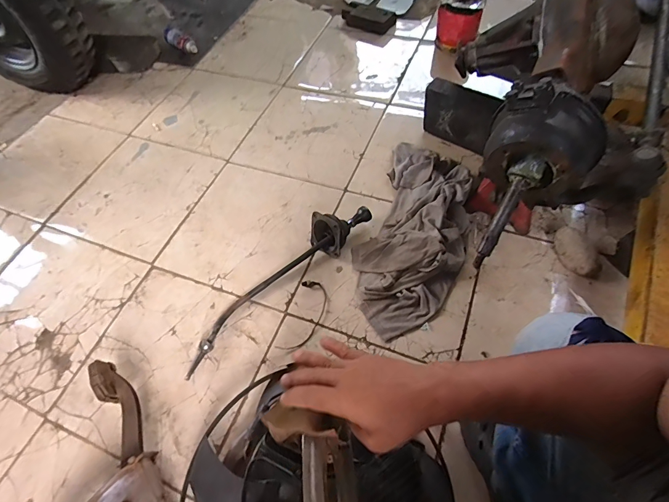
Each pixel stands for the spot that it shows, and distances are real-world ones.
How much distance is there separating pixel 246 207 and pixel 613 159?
1.000 metres

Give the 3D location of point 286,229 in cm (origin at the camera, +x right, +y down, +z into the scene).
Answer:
(-13.0, -5.8, 101.6)

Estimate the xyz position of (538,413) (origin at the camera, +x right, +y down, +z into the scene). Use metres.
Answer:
(0.175, 0.139, 0.320)

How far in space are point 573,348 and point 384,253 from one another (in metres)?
0.604

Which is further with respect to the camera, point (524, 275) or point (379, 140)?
point (379, 140)

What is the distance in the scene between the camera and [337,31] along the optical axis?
4.688 ft

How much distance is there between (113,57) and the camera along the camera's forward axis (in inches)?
54.77

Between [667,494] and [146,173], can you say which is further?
[146,173]

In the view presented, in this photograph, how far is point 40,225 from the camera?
3.536ft

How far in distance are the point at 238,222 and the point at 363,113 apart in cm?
55.6

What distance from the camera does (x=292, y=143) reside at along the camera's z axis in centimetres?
118.4

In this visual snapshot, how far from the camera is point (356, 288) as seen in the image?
0.903 meters

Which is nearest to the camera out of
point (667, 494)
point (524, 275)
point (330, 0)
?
point (667, 494)

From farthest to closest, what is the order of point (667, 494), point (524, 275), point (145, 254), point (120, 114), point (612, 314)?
point (120, 114) → point (145, 254) → point (524, 275) → point (612, 314) → point (667, 494)

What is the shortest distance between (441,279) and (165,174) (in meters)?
0.873

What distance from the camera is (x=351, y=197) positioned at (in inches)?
41.39

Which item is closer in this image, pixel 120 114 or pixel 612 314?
pixel 612 314

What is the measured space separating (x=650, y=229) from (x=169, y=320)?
105.6cm

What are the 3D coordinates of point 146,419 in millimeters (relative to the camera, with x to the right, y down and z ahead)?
(-397, 357, 789)

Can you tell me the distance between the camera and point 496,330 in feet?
2.693

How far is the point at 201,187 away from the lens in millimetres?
1116

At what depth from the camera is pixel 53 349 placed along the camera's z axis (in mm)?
895

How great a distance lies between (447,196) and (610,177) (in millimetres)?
377
